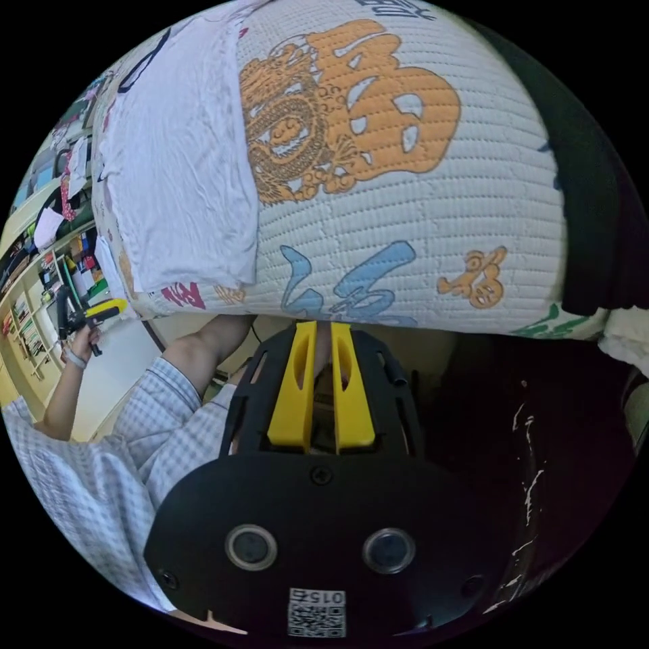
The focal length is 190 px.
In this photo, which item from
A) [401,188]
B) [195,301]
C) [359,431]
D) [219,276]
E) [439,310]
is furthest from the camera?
[195,301]

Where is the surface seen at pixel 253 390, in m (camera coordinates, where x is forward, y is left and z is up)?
(0.075, 0.031, -0.025)

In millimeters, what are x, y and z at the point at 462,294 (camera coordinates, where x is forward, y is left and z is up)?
(124, -105, 28)

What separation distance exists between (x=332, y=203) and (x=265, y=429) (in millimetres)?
135

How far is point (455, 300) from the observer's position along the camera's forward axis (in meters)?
0.13

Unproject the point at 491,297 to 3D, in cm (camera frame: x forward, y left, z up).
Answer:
(11.5, -13.0, 2.6)

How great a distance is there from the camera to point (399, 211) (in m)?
0.10

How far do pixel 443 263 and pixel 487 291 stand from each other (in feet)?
0.15

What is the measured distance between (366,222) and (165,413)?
0.46 m

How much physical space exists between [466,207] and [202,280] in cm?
27.9

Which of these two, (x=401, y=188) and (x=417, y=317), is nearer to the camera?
(x=401, y=188)

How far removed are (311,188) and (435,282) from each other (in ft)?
0.36

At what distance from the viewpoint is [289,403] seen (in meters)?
0.07

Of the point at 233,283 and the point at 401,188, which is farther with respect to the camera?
the point at 233,283

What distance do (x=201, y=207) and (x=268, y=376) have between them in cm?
19.3

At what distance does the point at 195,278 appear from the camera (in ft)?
0.71

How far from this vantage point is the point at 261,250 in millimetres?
156

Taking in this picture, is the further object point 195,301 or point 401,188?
point 195,301

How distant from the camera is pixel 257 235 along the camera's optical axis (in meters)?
0.15

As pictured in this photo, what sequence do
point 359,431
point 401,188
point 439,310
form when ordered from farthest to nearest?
point 439,310 → point 401,188 → point 359,431

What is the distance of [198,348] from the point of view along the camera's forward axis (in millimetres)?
422

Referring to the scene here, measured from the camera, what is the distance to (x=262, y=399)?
0.234ft

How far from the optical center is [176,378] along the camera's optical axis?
342 mm
